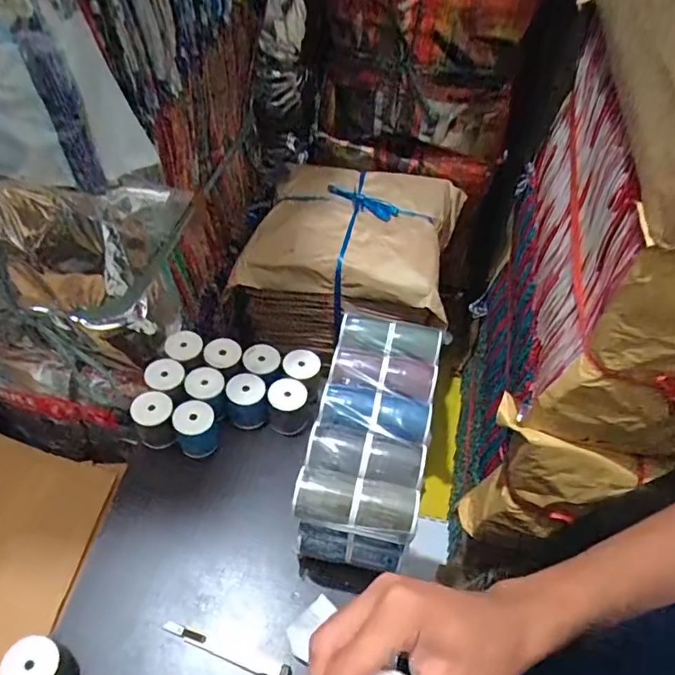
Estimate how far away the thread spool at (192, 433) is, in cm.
74.1
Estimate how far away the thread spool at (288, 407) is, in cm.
76.8
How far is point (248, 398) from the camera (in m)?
0.744
